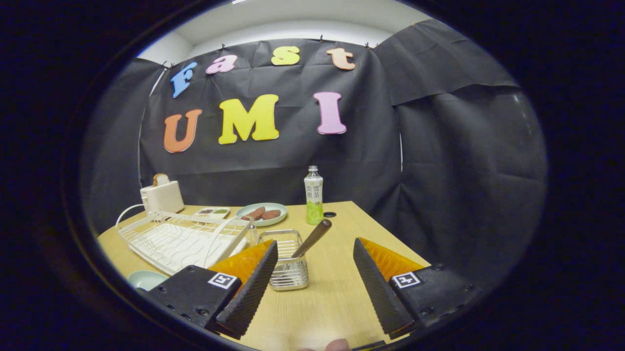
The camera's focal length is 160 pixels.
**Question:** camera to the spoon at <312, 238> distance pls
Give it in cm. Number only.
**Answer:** 17.7

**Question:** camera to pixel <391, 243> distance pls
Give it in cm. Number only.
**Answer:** 32.0

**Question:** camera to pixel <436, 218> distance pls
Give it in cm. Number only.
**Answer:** 60.5

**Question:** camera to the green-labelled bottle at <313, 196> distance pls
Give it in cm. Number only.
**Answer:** 49.0

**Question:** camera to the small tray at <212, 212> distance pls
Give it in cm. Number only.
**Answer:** 56.9

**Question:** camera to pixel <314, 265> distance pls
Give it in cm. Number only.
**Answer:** 27.8

